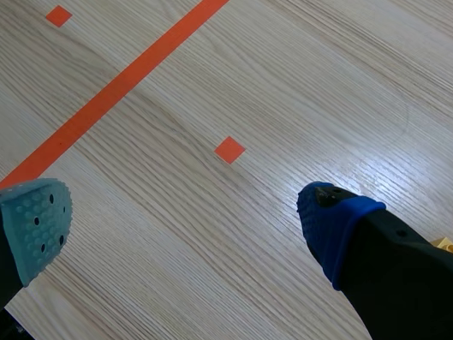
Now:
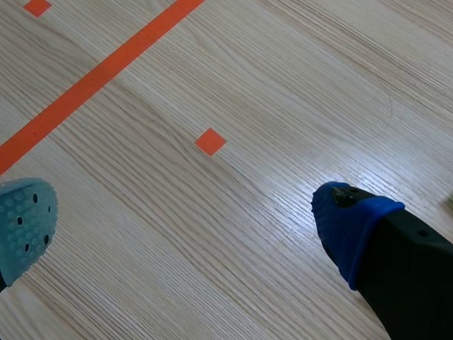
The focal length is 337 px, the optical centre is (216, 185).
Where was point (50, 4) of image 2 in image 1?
[70, 14]
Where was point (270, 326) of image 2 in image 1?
[289, 329]
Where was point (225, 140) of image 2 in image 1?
[244, 149]
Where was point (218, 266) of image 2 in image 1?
[239, 272]
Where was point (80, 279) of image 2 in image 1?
[108, 284]
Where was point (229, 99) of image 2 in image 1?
[247, 107]
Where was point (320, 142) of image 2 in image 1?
[337, 149]
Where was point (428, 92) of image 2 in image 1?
[445, 96]
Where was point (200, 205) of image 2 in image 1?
[221, 213]
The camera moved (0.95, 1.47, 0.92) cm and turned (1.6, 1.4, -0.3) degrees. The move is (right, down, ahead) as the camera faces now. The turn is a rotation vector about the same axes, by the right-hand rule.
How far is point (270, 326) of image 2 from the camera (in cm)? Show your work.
Same point in image 1: (289, 329)
Lens distortion: small
Without the rotation = (289, 329) rotated by (-1.6, -1.4, 0.3) degrees = (280, 340)
Disparity in y = 340 - 326 = 14 px
Pixels from centre = 340 - 185 = 155 px
Depth = (focal length · move down - pixels from centre · move ahead) / disparity = (337 · 1.47 - 155 · 0.92) / 14 = (495.39 - 142.6) / 14 = 352.79 / 14 = 25.2 cm
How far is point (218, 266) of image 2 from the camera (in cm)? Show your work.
Same point in image 1: (239, 272)
Lens distortion: small
Without the rotation = (239, 272) rotated by (-1.6, -1.4, 0.3) degrees = (230, 282)
Disparity in y = 282 - 266 = 16 px
Pixels from centre = 282 - 185 = 97 px
Depth = (focal length · move down - pixels from centre · move ahead) / disparity = (337 · 1.47 - 97 · 0.92) / 16 = (495.39 - 89.24) / 16 = 406.15 / 16 = 25.4 cm
